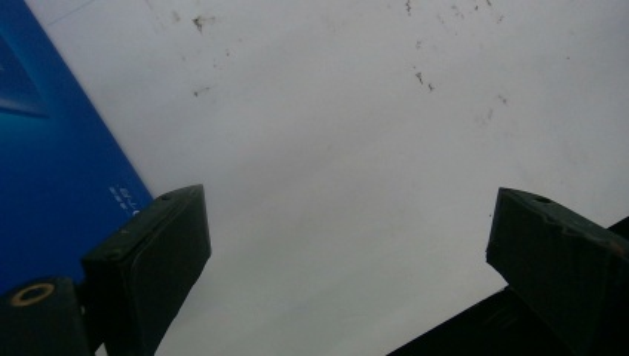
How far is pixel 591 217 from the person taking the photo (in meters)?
0.233

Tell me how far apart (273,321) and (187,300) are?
60 mm

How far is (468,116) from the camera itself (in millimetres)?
217

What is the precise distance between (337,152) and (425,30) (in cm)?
9.7

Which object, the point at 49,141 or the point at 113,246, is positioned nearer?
the point at 113,246

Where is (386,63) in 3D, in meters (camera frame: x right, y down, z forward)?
(0.047, -0.075, 0.209)

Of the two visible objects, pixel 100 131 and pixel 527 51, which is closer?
pixel 100 131

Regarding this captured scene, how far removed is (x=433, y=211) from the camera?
22.3 cm

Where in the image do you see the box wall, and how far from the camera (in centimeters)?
(51, 149), 14.3 centimeters

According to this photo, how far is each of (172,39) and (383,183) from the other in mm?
162

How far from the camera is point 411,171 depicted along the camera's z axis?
8.60 inches

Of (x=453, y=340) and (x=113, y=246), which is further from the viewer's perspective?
(x=453, y=340)

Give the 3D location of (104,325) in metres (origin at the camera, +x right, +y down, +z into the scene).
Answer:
(-0.041, 0.029, 0.062)

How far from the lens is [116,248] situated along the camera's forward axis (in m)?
0.064

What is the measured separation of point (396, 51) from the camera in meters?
0.209

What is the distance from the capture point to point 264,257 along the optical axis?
0.217 meters

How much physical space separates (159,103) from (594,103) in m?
0.293

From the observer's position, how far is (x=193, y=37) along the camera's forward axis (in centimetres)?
19.9
